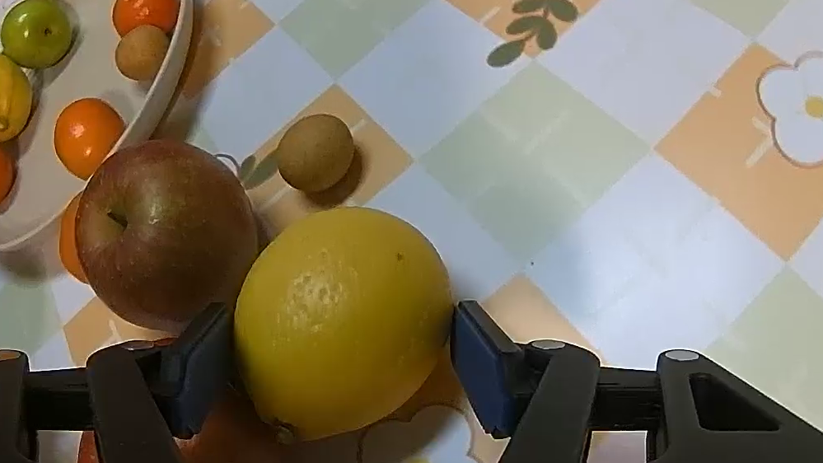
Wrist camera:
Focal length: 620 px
Trimming the picture from its left side, which would disappear sooner: the green apple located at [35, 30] or the small brown fruit located at [314, 153]? Answer: the green apple
To centre the green apple in a zoomed-in view, which direction should the view window pan, right or left? Answer: left
